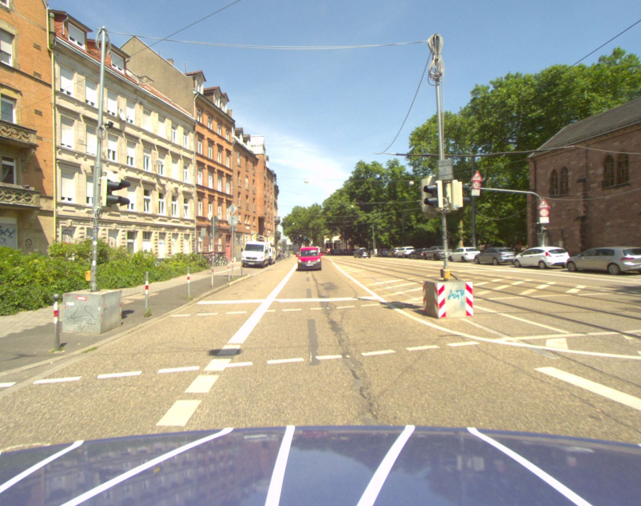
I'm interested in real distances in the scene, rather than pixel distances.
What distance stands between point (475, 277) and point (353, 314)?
39.1 feet

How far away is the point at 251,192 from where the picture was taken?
50.2 m

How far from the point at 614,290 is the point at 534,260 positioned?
13127mm

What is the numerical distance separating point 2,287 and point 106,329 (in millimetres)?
4834

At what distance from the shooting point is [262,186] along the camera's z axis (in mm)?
53276

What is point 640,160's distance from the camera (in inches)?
1023

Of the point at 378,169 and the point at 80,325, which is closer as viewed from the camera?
the point at 80,325

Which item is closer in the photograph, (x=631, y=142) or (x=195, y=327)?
(x=195, y=327)

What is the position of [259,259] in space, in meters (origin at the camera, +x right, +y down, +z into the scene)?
(-5.43, 0.55, 29.67)

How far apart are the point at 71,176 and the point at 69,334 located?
67.1 feet

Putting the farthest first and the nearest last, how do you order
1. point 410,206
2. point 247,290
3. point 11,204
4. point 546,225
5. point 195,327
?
point 410,206
point 546,225
point 11,204
point 247,290
point 195,327

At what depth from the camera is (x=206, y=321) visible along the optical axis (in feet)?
27.1

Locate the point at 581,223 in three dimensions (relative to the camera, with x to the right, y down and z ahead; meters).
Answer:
(20.01, -2.29, 29.44)

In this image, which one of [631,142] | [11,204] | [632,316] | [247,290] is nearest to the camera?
[632,316]

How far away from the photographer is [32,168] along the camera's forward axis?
745 inches

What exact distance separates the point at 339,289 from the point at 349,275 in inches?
256

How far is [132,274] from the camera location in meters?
14.5

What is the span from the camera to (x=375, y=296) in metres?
12.0

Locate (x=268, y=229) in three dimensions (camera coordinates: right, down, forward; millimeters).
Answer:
(-9339, -3946, 59648)

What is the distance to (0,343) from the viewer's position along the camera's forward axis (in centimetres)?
596

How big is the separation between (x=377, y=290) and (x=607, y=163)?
25.2 m

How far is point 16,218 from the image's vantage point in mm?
18086

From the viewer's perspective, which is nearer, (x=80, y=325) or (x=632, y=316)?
(x=80, y=325)
